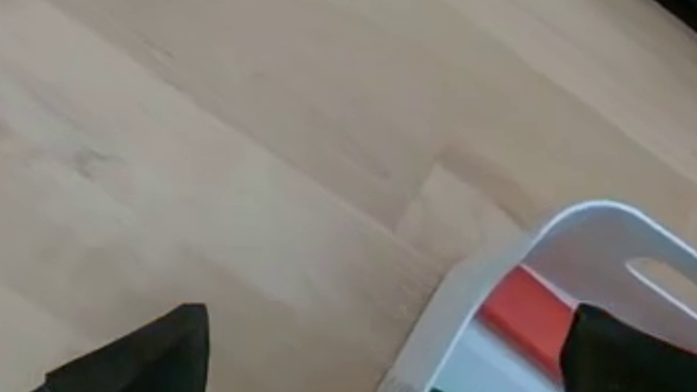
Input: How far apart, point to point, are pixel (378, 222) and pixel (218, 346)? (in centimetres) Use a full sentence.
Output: The 3D distance between pixel (378, 222) and pixel (218, 346) comes to 8 cm.
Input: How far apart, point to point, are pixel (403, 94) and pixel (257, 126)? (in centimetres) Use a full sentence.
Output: The 3D distance between pixel (403, 94) and pixel (257, 126) comes to 6 cm.
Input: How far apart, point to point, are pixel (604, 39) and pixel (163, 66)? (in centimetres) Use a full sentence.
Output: The 3D distance between pixel (604, 39) and pixel (163, 66) comes to 19 cm.
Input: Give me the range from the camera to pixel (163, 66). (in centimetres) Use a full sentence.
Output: Looking through the camera, pixel (163, 66) is about 25 cm away.
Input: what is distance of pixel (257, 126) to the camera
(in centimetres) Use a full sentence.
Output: Pixel (257, 126) has a depth from the camera of 25 cm.
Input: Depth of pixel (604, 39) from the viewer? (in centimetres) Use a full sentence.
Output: From the viewpoint of this photo, pixel (604, 39) is 29 cm away.
